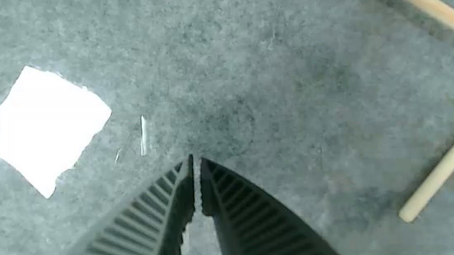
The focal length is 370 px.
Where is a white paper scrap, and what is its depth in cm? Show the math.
Position in the image: (40, 127)
Edges: (14, 168), (73, 83)
Size in pixels = sqrt((73 - 14)^2 + (168 - 83)^2) = 103 px
Actual size ≈ 3.9 cm
Distance = focal length * actual size / size in pixels = 370 * 3.9 / 103 = 14.0 cm
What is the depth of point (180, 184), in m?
0.11
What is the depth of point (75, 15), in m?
0.13
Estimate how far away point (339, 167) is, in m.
0.15
